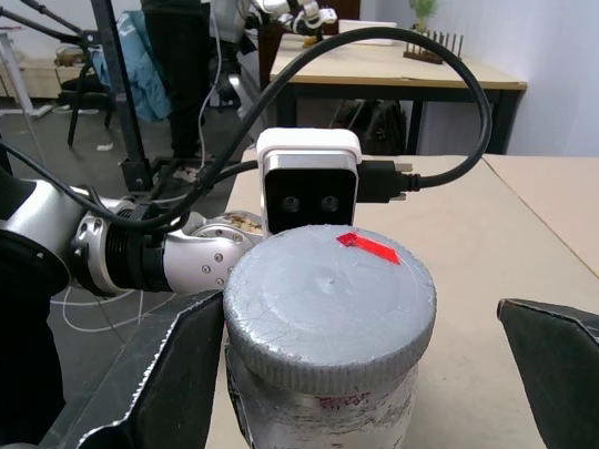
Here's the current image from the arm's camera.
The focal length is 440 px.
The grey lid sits 8.4cm from the camera.
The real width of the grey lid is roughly 4.4cm.
